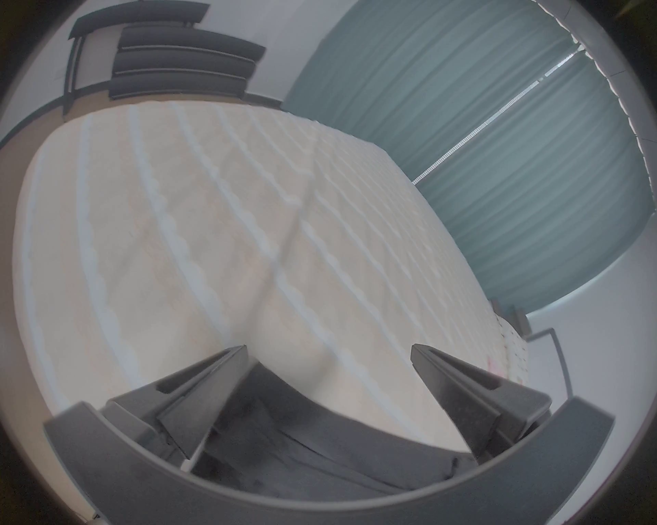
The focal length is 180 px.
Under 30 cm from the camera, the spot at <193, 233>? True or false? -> true
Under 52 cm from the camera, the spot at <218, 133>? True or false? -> true
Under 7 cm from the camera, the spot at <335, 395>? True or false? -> false
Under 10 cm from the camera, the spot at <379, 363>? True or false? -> false
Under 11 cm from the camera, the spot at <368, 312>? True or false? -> false
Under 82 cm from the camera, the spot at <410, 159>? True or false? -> false
